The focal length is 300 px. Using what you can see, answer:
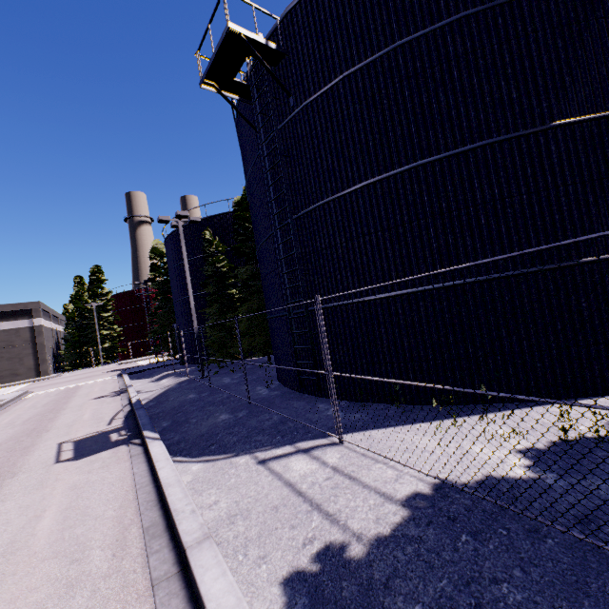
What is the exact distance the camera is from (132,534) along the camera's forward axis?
4.73 m

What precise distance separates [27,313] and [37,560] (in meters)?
53.2

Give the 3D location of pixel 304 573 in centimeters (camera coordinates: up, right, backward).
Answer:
(-326, 1, -369)

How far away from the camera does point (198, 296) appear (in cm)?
2620

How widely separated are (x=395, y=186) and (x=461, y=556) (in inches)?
294

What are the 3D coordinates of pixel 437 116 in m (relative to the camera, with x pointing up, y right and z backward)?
(4.59, 3.24, -7.44)

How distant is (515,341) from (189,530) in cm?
736

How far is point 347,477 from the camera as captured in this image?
17.1 feet

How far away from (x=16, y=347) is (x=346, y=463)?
55.5 m

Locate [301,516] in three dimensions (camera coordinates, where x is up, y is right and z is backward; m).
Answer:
(-3.22, -0.05, -4.63)

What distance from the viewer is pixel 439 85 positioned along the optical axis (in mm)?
7402

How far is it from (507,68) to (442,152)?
86.8 inches

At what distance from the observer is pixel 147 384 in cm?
2183

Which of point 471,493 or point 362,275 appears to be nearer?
point 471,493

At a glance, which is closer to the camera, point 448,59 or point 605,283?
point 605,283

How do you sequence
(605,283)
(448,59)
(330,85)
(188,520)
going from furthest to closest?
(330,85)
(448,59)
(605,283)
(188,520)

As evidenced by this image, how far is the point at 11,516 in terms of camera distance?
19.4 feet

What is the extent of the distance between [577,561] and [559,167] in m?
7.38

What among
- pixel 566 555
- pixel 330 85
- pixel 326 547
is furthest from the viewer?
pixel 330 85

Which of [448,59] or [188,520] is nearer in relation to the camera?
[188,520]

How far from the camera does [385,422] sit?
7.11 metres

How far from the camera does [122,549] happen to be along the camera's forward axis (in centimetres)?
442

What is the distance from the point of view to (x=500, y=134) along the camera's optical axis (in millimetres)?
7027
